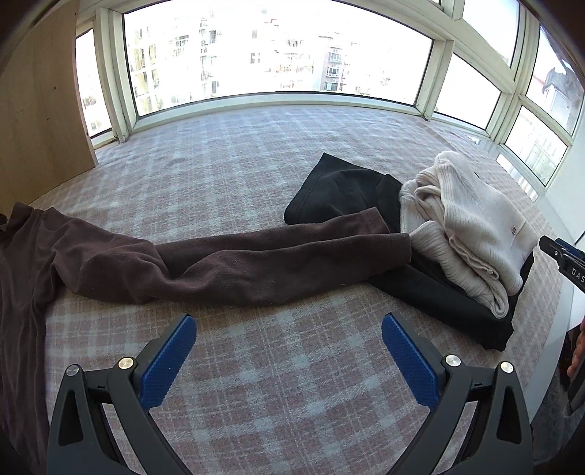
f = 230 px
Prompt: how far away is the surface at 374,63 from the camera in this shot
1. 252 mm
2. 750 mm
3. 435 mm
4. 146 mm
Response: 3. 435 mm

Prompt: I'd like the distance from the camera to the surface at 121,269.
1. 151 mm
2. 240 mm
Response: 1. 151 mm

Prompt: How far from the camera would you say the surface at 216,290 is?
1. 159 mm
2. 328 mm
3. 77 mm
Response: 1. 159 mm

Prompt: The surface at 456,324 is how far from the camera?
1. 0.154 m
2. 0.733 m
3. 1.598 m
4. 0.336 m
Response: 1. 0.154 m

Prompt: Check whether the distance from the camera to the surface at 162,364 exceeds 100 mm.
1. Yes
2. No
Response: 2. No

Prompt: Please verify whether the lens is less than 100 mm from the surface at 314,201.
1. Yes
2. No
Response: 2. No

